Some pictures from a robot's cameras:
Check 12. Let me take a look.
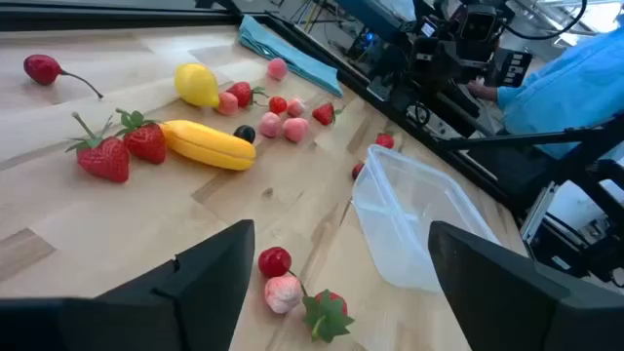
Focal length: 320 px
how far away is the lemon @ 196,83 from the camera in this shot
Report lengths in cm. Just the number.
40.5
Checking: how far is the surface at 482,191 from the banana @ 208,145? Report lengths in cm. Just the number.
93.4
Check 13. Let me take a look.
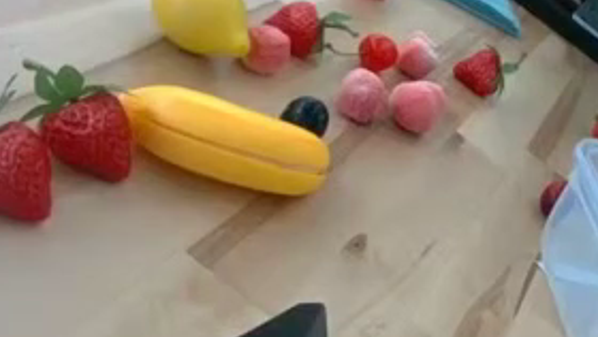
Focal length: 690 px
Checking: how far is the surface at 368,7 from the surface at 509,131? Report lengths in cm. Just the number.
19.7
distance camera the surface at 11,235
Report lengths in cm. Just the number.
30.9
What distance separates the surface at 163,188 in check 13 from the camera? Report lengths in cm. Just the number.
35.9
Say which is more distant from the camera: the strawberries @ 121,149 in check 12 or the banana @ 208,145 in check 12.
banana
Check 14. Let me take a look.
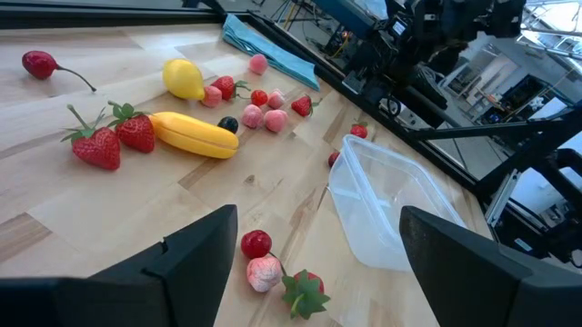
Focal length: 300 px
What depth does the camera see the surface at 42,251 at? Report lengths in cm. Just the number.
21.0
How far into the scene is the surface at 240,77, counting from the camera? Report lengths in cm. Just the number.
59.3
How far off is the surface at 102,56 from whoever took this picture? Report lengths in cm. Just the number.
41.1
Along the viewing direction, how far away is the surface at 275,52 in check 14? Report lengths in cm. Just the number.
86.5
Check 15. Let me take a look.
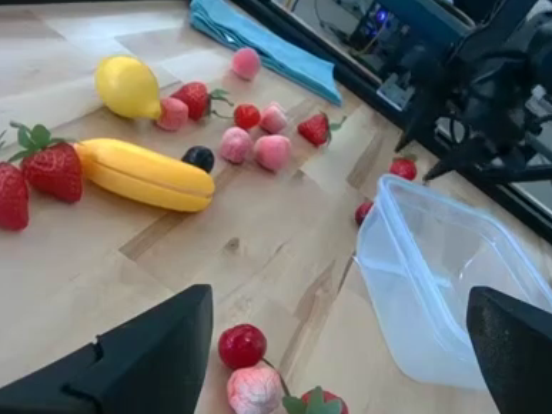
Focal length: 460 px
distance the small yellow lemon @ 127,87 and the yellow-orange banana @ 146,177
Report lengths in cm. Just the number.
11.9
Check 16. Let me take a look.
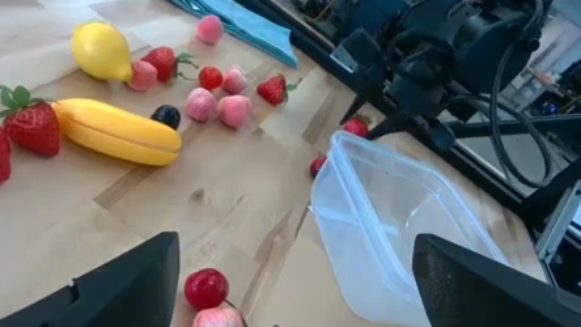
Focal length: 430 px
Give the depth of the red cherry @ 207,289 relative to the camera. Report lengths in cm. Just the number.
27.9
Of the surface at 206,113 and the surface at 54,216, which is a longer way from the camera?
surface at 206,113
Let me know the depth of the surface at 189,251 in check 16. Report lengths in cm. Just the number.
32.7
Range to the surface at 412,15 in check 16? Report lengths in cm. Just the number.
50.7
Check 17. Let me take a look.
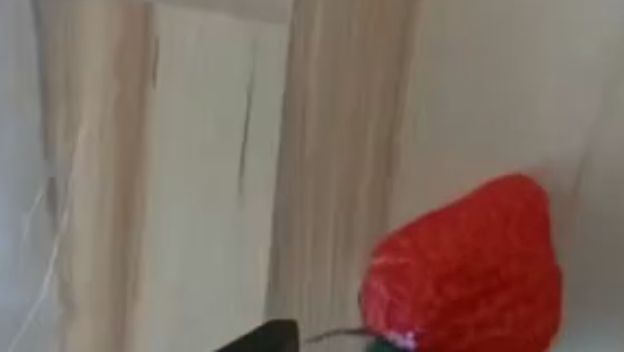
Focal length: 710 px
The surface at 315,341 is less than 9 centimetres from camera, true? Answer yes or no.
no
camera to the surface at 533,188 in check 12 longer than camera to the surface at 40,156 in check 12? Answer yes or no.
yes
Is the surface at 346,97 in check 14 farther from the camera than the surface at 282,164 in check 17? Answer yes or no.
yes
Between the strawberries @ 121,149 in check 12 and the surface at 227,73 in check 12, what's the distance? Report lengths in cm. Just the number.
34.0
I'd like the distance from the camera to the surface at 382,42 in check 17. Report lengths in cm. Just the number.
12.4
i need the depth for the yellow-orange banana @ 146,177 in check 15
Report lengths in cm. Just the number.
34.2
